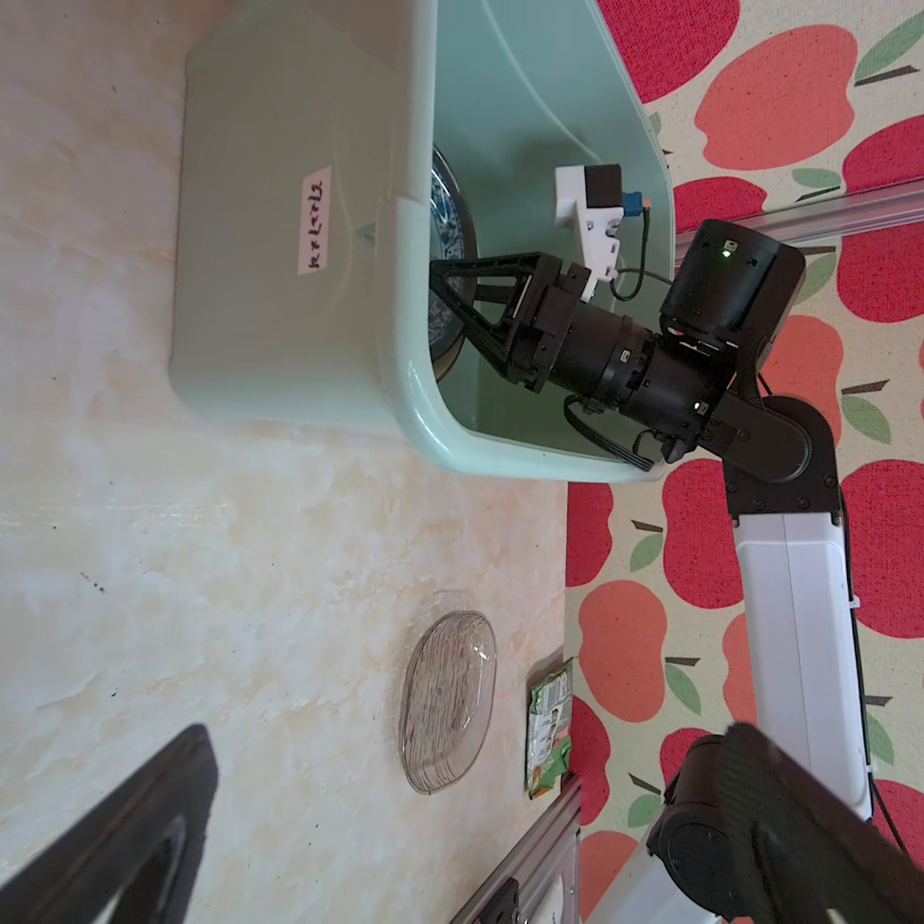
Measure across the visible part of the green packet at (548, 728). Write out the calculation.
Actual size ≈ 15.3 cm
Edges: (546, 791), (551, 673)
Size in pixels = √((551 − 546)² + (791 − 673)²) = 118 px
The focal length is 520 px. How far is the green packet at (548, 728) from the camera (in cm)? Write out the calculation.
Depth = focal length × actual size / size in pixels = 520 × 15.3 / 118 = 67.4 cm
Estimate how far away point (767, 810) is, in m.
0.080
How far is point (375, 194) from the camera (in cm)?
17.8
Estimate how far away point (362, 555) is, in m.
0.407
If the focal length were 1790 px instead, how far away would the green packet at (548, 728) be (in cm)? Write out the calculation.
Depth = focal length × actual size / size in pixels = 1790 × 15.3 / 118 = 232.1 cm
